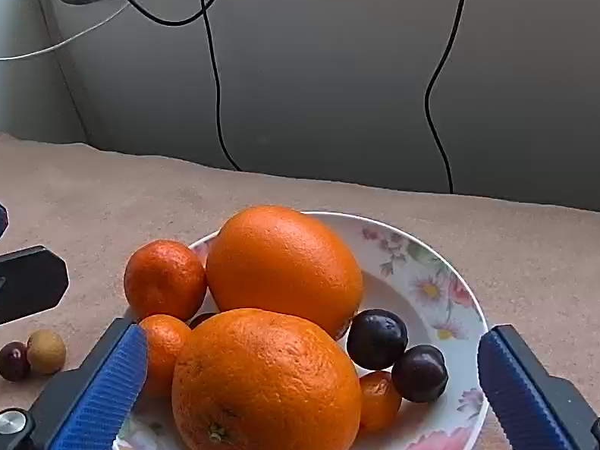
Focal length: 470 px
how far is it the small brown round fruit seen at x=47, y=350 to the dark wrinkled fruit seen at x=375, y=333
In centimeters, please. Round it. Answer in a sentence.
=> The 3D distance between the small brown round fruit seen at x=47, y=350 and the dark wrinkled fruit seen at x=375, y=333 comes to 18cm.
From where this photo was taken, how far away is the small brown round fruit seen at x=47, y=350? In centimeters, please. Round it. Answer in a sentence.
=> The small brown round fruit seen at x=47, y=350 sits 22cm from the camera.
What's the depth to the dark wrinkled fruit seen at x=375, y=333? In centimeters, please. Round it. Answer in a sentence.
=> From the lens, the dark wrinkled fruit seen at x=375, y=333 is about 19cm away.
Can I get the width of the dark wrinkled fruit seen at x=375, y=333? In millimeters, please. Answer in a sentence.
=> The breadth of the dark wrinkled fruit seen at x=375, y=333 is about 25mm.
